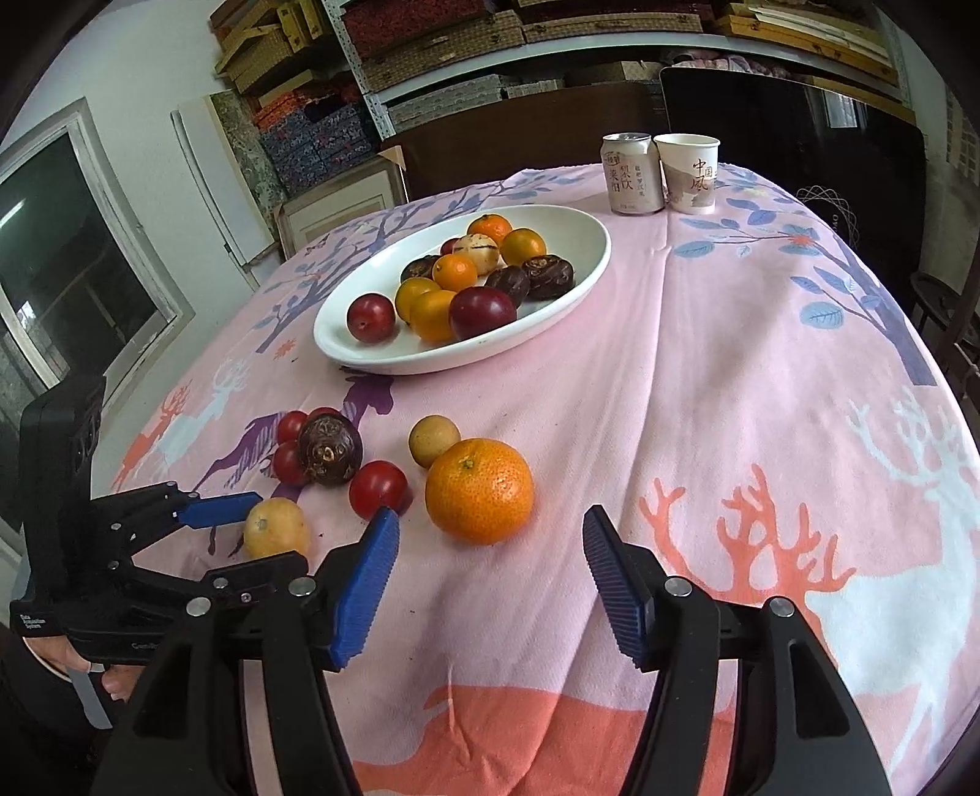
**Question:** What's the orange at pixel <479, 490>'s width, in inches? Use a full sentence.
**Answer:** To fit around the orange at pixel <479, 490>, the fingers should spread 1.8 inches.

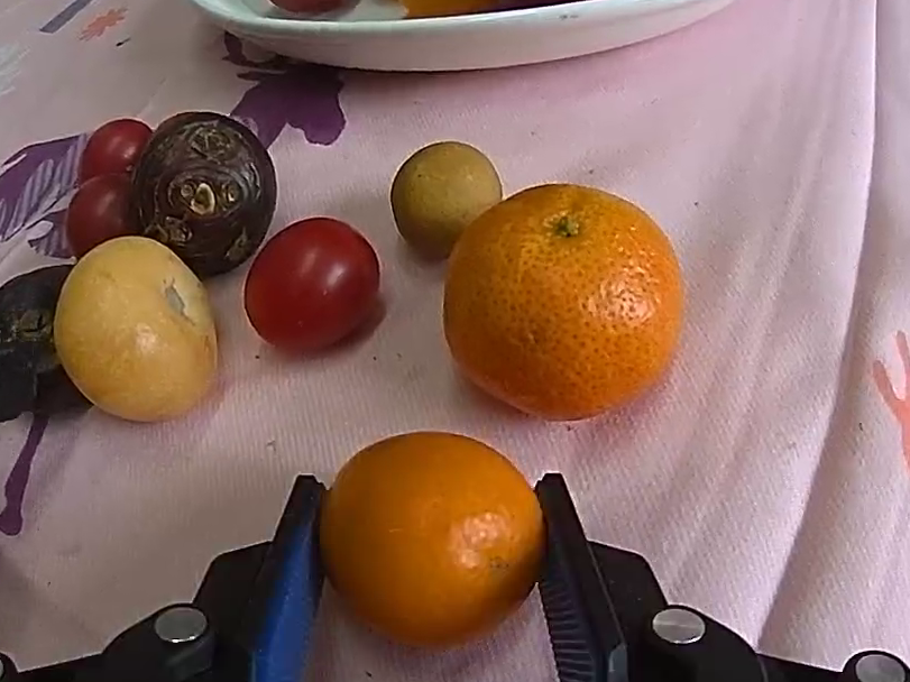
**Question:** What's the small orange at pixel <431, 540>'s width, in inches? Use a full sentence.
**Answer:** To fit around the small orange at pixel <431, 540>, the fingers should spread 1.4 inches.

